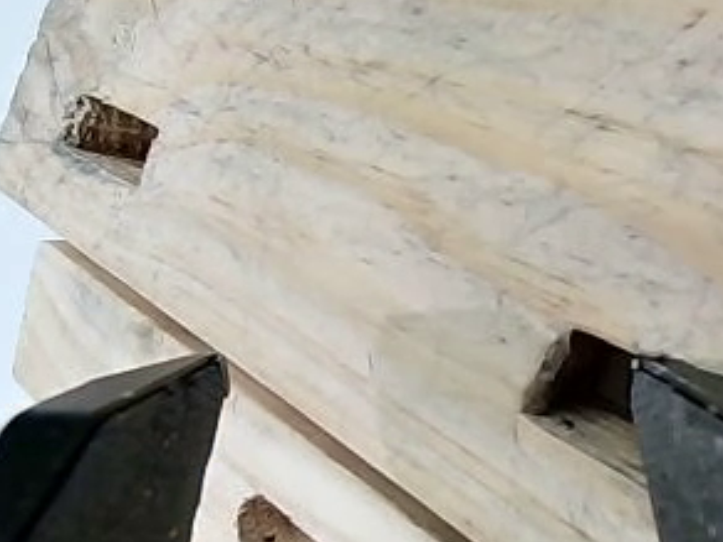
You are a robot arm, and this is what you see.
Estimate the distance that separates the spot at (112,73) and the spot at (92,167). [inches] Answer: 0.8 inches.
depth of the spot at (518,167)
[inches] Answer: 4.5 inches.
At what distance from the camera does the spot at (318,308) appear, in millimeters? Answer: 132 millimeters.
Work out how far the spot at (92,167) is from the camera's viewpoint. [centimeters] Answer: 18.0 centimeters.
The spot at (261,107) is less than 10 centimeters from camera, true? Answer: No.
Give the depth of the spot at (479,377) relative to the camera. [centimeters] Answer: 11.0 centimeters.
